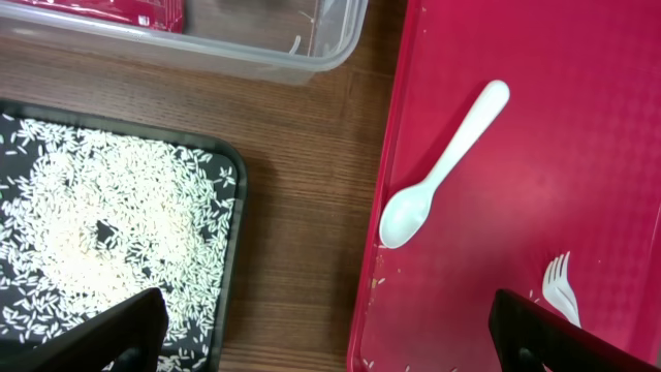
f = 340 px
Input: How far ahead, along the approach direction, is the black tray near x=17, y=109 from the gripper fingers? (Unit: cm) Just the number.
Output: 13.9
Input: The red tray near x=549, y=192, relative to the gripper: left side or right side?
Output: right
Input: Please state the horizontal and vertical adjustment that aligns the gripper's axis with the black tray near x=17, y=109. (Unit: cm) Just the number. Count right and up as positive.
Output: (-19.9, 2.4)
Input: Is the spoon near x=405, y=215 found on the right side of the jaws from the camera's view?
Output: Yes.
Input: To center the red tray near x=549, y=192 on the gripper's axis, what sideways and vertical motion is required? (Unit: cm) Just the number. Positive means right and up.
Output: (19.1, -6.0)
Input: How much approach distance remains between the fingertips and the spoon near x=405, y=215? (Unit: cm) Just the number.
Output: 15.4
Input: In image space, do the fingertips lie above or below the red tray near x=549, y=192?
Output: Below.
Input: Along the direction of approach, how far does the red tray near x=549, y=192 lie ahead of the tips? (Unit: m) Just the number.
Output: 0.188
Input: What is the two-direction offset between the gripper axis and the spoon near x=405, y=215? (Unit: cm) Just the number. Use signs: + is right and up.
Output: (5.8, -6.2)
